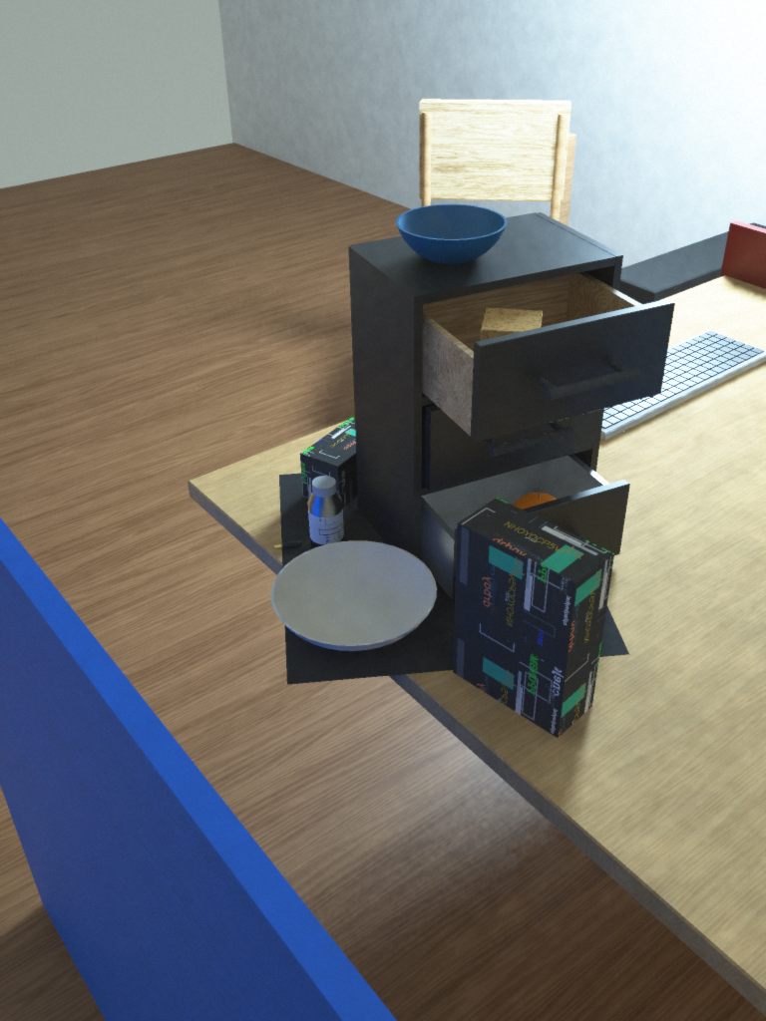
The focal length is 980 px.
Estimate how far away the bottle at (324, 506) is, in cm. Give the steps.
Real span ≈ 8.9 cm
Edge pixels: (323, 475), (327, 543)
Apparent span = sqrt((327 - 323)^2 + (543 - 475)^2) = 68 px
Distance from the camera = focal length * real span / apparent span = 980 * 8.9 / 68 = 128.3 cm
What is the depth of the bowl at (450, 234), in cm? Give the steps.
Real span ≈ 11.0 cm
Edge pixels: (400, 234), (502, 234)
Apparent span = 502 - 400 = 102 px
Distance from the camera = focal length * real span / apparent span = 980 * 11.0 / 102 = 105.7 cm
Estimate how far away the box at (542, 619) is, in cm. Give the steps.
Real span ≈ 15.4 cm
Edge pixels: (455, 607), (603, 628)
Apparent span = sqrt((603 - 455)^2 + (628 - 607)^2) = 149 px
Distance from the camera = focal length * real span / apparent span = 980 * 15.4 / 149 = 101.3 cm
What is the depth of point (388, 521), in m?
1.264
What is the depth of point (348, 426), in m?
1.406
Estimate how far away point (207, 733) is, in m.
1.959
